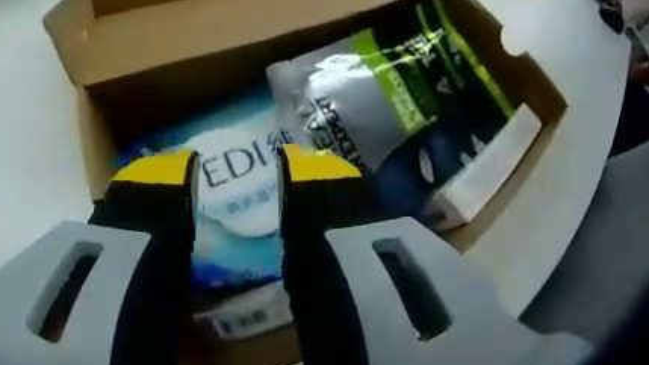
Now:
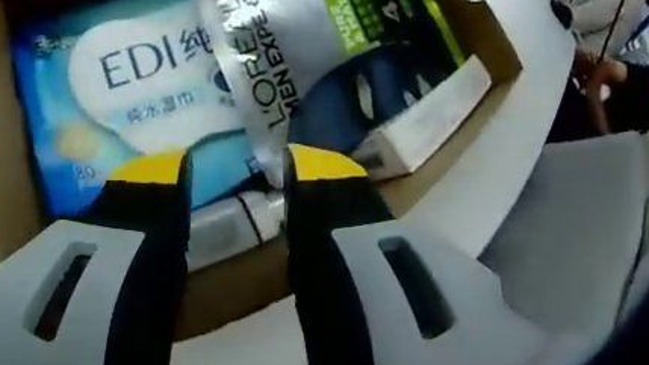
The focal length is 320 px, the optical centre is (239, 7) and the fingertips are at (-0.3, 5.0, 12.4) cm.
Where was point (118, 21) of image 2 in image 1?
[212, 132]
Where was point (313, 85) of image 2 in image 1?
[381, 164]
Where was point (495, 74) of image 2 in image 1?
[543, 116]
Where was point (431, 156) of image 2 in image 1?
[487, 204]
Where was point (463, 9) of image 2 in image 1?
[508, 65]
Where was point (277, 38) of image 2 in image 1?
[348, 132]
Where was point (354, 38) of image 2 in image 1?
[413, 119]
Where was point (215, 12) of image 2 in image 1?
[296, 118]
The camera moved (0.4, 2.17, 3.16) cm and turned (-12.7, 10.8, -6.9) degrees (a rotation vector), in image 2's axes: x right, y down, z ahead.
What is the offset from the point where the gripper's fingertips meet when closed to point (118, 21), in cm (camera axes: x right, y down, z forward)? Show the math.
Same point in image 1: (212, 132)
Lens distortion: too large to triangulate
Estimated depth ≈ 15.4 cm
Right of the camera ≈ -6.1 cm
Down from the camera ≈ 0.7 cm
Offset = (right, down, depth) − fingertips = (-6.1, 0.7, 15.4) − (-0.3, 5.0, 12.4) = (-5.8, -4.3, 3.0) cm
Between the fingers? no
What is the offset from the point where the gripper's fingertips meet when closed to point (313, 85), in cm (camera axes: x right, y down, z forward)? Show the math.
Same point in image 1: (381, 164)
Lens distortion: too large to triangulate
Estimated depth ≈ 14.6 cm
Right of the camera ≈ 3.5 cm
Down from the camera ≈ 3.7 cm
Offset = (right, down, depth) − fingertips = (3.5, 3.7, 14.6) − (-0.3, 5.0, 12.4) = (3.8, -1.3, 2.2) cm
Between the fingers? no
